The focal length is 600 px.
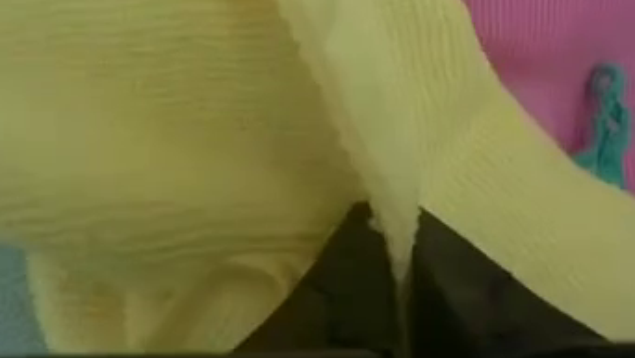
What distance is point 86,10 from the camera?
0.109 metres

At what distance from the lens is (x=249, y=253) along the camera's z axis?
0.367 ft

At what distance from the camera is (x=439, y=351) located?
0.073 metres

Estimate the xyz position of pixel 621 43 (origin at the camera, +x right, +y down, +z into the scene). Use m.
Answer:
(0.080, -0.036, 0.155)

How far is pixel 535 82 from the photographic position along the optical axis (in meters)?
0.152

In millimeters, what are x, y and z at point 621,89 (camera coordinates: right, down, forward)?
(83, -24, 161)

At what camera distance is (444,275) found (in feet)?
0.256

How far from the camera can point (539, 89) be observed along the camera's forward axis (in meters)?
0.154

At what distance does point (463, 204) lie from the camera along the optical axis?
0.108 meters

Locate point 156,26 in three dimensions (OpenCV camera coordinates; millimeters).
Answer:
(-29, -28, 109)

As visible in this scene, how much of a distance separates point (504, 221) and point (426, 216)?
0.021m

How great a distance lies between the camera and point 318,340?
64 millimetres

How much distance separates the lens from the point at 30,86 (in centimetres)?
11.3
